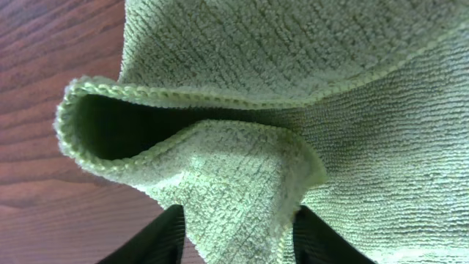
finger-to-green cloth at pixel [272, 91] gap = 0.052 metres
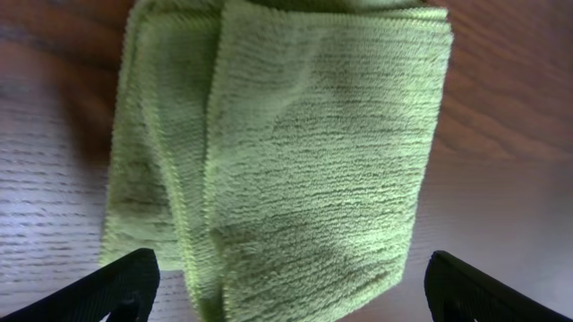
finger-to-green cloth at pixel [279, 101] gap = 0.064 metres
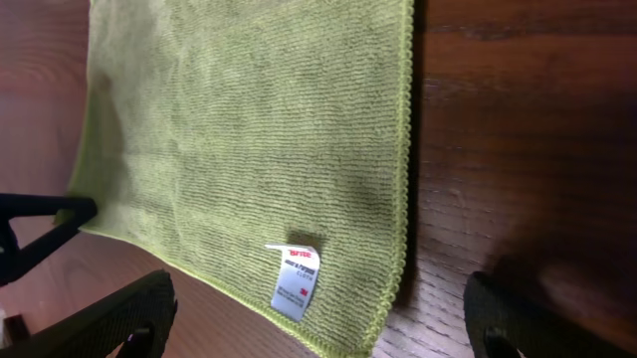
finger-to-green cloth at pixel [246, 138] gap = 0.093 metres
